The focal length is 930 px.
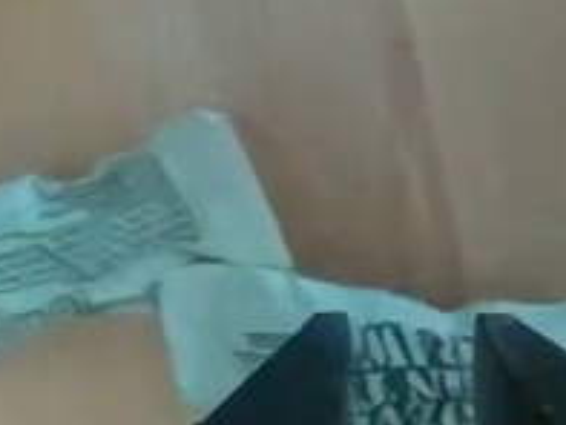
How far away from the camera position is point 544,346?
9.5 centimetres

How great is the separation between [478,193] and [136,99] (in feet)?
0.156

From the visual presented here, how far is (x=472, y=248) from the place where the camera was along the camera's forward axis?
119 mm

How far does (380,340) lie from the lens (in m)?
0.122

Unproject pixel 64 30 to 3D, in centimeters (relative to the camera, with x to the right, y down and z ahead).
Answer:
(-2.9, -2.5, 12.9)

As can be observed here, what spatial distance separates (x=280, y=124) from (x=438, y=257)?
27mm

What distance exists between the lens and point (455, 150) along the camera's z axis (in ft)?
0.387

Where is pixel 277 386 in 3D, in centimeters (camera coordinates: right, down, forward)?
(0.0, 1.5, 8.3)

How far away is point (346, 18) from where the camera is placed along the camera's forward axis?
11.9 cm

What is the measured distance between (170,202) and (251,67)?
2.0 centimetres

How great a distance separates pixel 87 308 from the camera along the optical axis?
12.9 centimetres

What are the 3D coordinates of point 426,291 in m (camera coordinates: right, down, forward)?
(0.019, 0.010, 0.122)

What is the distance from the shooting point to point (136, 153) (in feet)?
0.396

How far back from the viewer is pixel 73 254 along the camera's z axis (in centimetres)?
12.6

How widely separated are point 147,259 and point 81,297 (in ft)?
0.037

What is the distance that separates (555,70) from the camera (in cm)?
11.3
